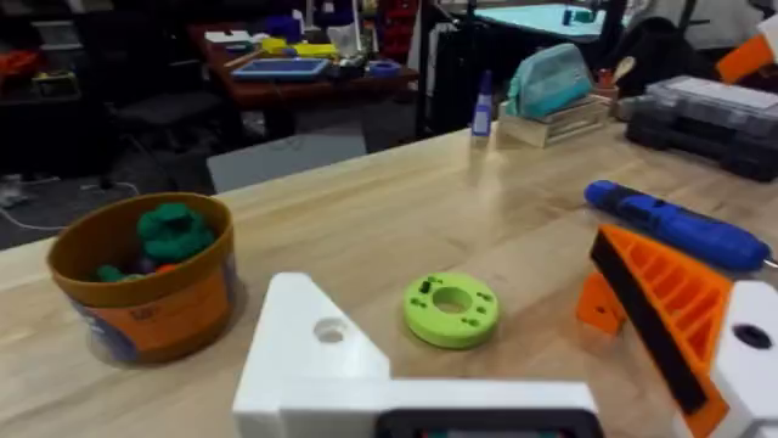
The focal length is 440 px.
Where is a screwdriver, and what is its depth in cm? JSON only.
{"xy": [703, 236], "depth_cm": 48.8}
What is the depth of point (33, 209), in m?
2.42
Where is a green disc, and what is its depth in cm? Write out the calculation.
Position in the image: (450, 302)
Opposite edges: (404, 310), (497, 310)
Apparent size = 497 - 404 = 93 px
True size: about 8.6 cm
Depth = focal length * true size / apparent size = 440 * 8.6 / 93 = 40.7 cm
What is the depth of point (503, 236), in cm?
54.8
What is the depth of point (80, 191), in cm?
259.4
